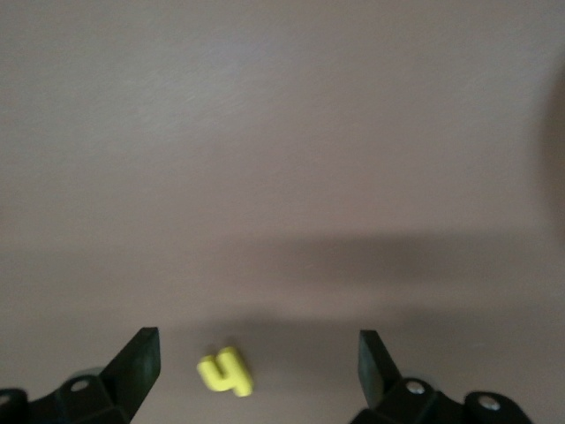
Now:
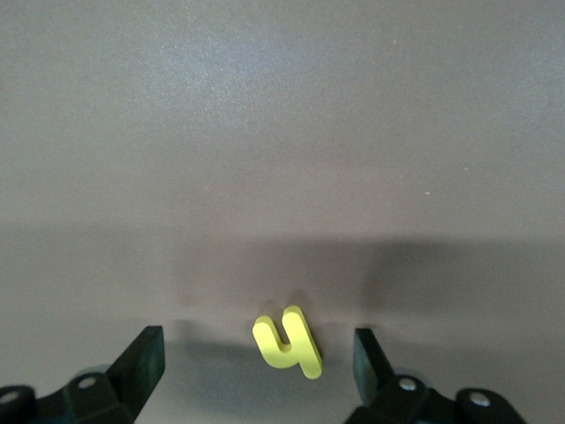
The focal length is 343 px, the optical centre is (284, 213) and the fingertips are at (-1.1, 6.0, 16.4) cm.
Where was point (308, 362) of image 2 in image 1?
[239, 385]
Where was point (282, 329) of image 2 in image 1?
[221, 364]
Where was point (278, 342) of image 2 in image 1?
[217, 373]
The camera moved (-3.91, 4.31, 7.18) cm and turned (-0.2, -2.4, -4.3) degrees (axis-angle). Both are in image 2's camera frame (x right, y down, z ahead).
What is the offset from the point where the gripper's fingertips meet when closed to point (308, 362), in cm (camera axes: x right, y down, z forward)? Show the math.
In image 1: (239, 385)
Lens distortion: small
Corrected for the turn = (239, 385) rotated by (0.2, 2.4, 4.3) degrees = (241, 379)
Parallax in x = 241 - 308 = -67 px
Pixels from centre = 241 - 284 = -43 px
Depth = (focal length * move right - pixels from centre * move ahead) / parallax = (343 * (-3.91) - (-43) * 7.18) / (-67) = (-1341.13 - (-308.74)) / (-67) = -1032.39 / (-67) = 15.4 cm
Right of the camera = (x - centre x) * depth / focal length = (308 - 284) * 15.4 / 343 = 1.1 cm
Down from the camera = (y - centre y) * depth / focal length = (362 - 213) * 15.4 / 343 = 6.7 cm
From the fingertips = (right, down, depth) - fingertips = (1.1, 6.7, 15.4) - (-1.1, 6.0, 16.4) = (2.2, 0.7, -1.0) cm
Is that point where the fingertips would close? maybe
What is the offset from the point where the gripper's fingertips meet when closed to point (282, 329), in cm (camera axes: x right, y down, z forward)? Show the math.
In image 1: (221, 364)
Lens distortion: small
Corrected for the turn = (221, 364) rotated by (0.2, 2.4, 4.3) degrees = (225, 357)
Parallax in x = 225 - 282 = -57 px
Pixels from centre = 225 - 284 = -59 px
Depth = (focal length * move right - pixels from centre * move ahead) / parallax = (343 * (-3.91) - (-59) * 7.18) / (-57) = (-1341.13 - (-423.62)) / (-57) = -917.51 / (-57) = 16.1 cm
Right of the camera = (x - centre x) * depth / focal length = (282 - 284) * 16.1 / 343 = -0.1 cm
Down from the camera = (y - centre y) * depth / focal length = (329 - 213) * 16.1 / 343 = 5.4 cm
From the fingertips = (right, down, depth) - fingertips = (-0.1, 5.4, 16.1) - (-1.1, 6.0, 16.4) = (1.0, -0.6, -0.3) cm
Is that point where the fingertips would close? yes
